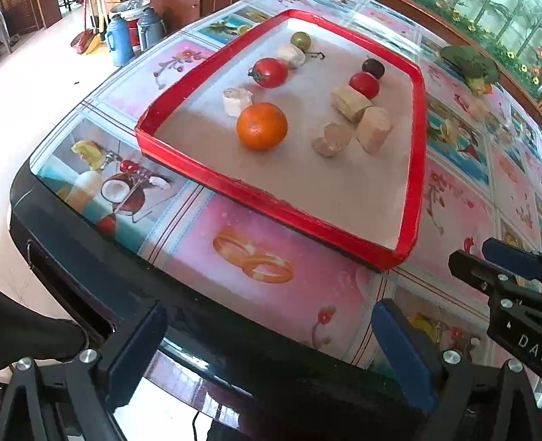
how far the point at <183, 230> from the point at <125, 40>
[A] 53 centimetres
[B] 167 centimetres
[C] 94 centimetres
[B] 167 centimetres
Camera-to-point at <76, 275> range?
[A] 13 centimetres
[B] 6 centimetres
[A] 13 centimetres
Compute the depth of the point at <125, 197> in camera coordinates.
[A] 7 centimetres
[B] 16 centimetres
[B] 16 centimetres
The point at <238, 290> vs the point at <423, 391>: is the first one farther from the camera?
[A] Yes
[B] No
[A] Yes
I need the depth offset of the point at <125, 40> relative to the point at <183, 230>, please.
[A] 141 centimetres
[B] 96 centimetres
[B] 96 centimetres
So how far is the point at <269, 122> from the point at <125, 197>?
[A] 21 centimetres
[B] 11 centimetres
[B] 11 centimetres
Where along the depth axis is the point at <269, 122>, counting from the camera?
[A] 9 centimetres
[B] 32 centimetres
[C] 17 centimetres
[C] 17 centimetres
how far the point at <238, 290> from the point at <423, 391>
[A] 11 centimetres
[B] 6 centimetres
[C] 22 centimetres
[A] 11 centimetres
